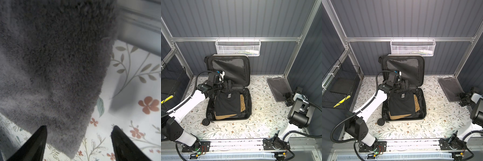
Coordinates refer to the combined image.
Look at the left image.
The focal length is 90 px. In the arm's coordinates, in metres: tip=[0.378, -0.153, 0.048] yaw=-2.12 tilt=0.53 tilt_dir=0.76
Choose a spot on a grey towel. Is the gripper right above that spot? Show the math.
Grey towel: at (38, 56)
Where the gripper would land: (83, 122)
Gap right in the picture ≈ -0.050 m
Gap up in the picture ≈ 0.068 m
Picture right, in the arm's axes = (cos(yaw), sin(yaw)) = (cos(-2.12), sin(-2.12)) = (-0.522, -0.853)
Picture up, in the arm's axes = (-sin(yaw), cos(yaw)) = (0.853, -0.522)
Move = gap right × picture right + gap up × picture up = -0.050 × (-0.522, -0.853) + 0.068 × (0.853, -0.522) = (0.084, 0.007) m
Target = tip + move = (0.378, -0.153) + (0.084, 0.007) = (0.462, -0.146) m
Distance to move = √(0.084² + 0.007²) = 0.084 m
Lined up (within 0.02 m)? 0.084 ≥ 0.02, so no
